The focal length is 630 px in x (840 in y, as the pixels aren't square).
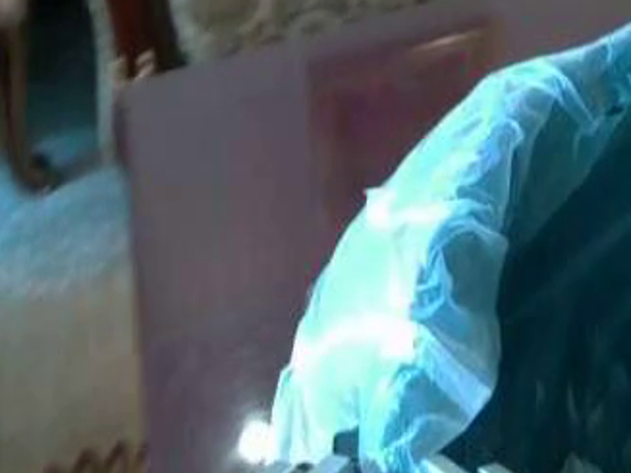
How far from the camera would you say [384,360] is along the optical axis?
6.51 inches

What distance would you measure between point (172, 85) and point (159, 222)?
0.204 metres

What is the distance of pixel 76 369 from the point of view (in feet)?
4.207

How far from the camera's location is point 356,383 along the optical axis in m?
0.176

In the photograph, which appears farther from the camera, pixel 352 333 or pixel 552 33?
pixel 552 33

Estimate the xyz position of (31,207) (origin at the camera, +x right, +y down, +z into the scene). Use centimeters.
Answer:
(-68.7, -5.2, 154.9)

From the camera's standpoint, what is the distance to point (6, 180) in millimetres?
1605

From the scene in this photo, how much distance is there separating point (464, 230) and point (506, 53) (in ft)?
2.523

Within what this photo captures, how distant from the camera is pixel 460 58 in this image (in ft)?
2.899

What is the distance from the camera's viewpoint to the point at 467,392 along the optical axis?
0.159m

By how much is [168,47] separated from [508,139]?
1.254 meters

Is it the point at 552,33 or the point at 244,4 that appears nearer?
the point at 552,33

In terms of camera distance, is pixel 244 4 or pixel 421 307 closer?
pixel 421 307

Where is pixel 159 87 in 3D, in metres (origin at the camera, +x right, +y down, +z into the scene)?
(-0.219, -0.156, 0.892)

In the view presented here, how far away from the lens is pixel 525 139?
0.598 ft

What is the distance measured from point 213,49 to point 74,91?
1.253 feet

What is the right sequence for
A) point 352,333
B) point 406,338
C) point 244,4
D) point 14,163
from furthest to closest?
point 14,163 → point 244,4 → point 352,333 → point 406,338

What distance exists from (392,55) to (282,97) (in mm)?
169

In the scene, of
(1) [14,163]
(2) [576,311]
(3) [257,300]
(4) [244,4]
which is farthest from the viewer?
(1) [14,163]

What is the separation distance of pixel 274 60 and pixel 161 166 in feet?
0.695

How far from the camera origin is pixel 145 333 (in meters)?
0.644

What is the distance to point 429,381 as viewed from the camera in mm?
158

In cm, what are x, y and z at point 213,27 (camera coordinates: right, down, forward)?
(-20.8, -31.8, 129.0)
